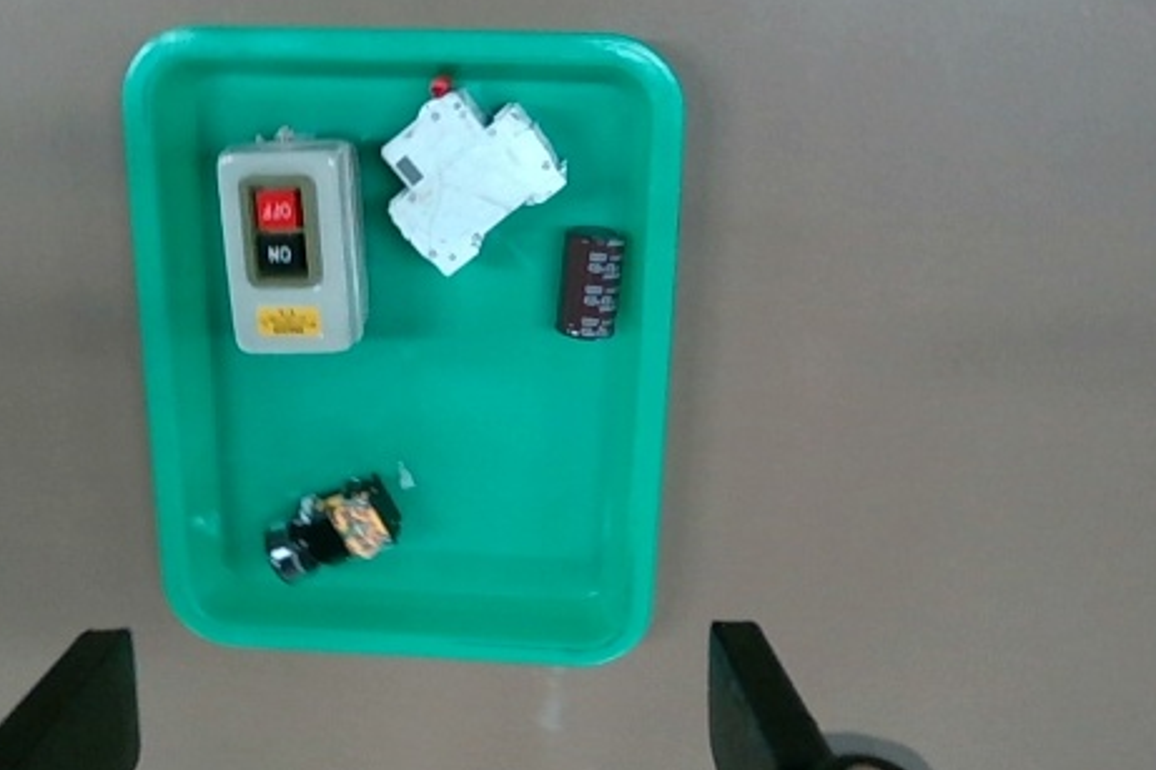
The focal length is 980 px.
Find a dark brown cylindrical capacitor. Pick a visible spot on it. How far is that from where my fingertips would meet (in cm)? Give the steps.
Where the fingertips would meet: at (428, 644), depth ≈ 16.4 cm
Dark brown cylindrical capacitor: at (595, 252), depth ≈ 45.9 cm
Ahead = object depth - fingertip depth = 45.9 - 16.4 = 29.5 cm
Right of the fingertips ≈ 6.0 cm
Down from the fingertips ≈ -7.4 cm
Straight-line distance = sqrt(ahead^2 + right^2 + down^2) = sqrt(29.5^2 + 6.0^2 + (-7.4)^2) = 31.0 cm
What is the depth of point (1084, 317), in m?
0.48
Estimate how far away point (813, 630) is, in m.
0.54
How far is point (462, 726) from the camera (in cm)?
57.4
